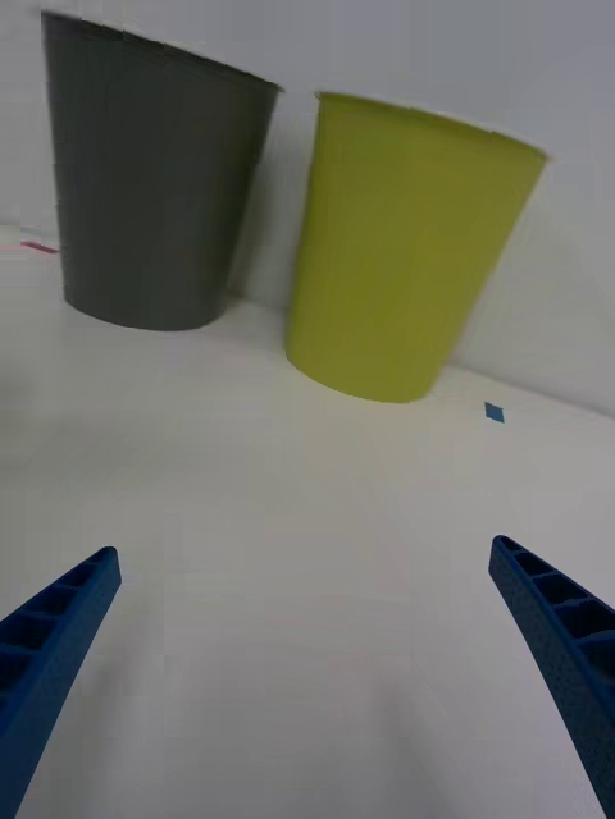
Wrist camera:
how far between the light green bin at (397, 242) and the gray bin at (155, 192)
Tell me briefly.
It's about 20.2cm.
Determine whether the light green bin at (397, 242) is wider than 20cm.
no
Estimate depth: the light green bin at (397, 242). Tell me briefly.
It's about 38.8cm away.
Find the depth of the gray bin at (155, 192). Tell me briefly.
The camera is 41.0cm from the gray bin at (155, 192).
